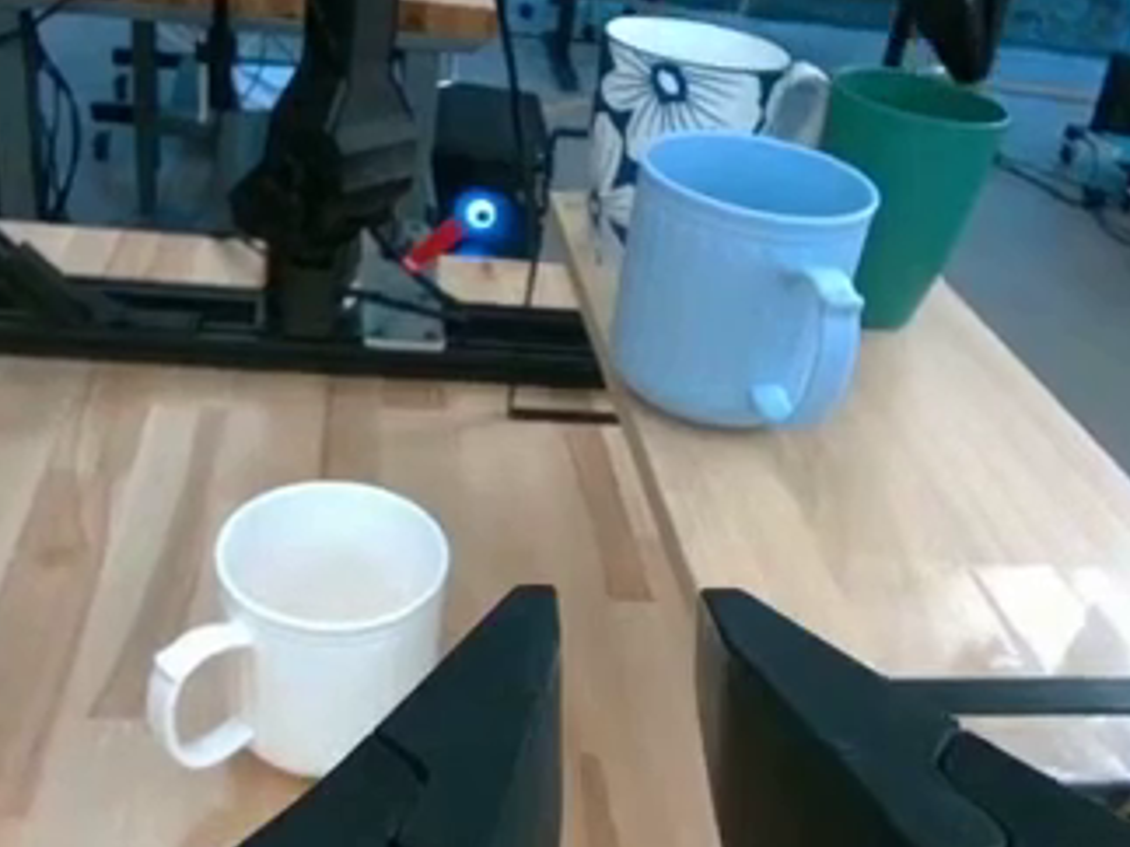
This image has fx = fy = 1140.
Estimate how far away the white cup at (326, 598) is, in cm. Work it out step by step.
True size ≈ 10.9 cm
Endpoints: (250, 747), (381, 492)
Size in pixels = √((381 − 250)² + (747 − 492)²) = 287 px
Distance = focal length × true size / size in pixels = 1140 × 10.9 / 287 = 43.3 cm
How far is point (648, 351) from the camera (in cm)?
41.5
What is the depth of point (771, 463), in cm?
41.3
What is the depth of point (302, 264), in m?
0.673
